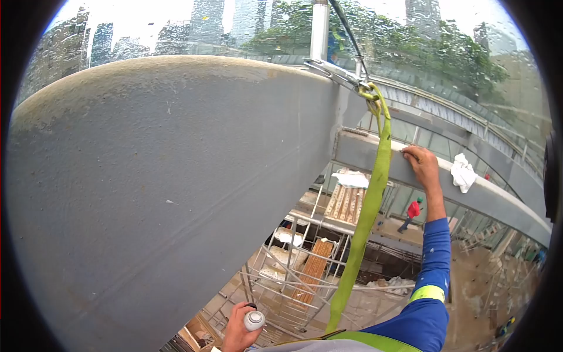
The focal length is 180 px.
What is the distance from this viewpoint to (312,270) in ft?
10.042

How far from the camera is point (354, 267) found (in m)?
0.463

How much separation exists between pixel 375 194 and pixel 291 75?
0.319 metres

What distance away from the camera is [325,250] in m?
3.414

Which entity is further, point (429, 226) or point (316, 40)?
point (316, 40)

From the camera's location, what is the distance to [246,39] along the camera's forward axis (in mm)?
1027

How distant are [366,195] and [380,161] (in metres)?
0.090

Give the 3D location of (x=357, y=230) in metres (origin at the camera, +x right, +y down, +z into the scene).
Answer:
(0.198, 0.141, 0.430)

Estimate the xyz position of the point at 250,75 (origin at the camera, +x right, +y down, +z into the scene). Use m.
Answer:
(-0.028, -0.088, 0.139)

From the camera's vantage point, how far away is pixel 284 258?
98.09 inches

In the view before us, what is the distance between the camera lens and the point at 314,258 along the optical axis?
333.8cm

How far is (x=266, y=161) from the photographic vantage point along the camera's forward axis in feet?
0.687

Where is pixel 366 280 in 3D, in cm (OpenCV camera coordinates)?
(403.4, 501.2, 696.4)

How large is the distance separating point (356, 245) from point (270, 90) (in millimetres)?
436

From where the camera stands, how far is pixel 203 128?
11.6 centimetres

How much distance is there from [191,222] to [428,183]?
0.488 metres

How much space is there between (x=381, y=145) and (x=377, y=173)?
6.3 cm

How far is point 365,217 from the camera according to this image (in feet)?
1.338

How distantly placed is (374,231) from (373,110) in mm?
6138
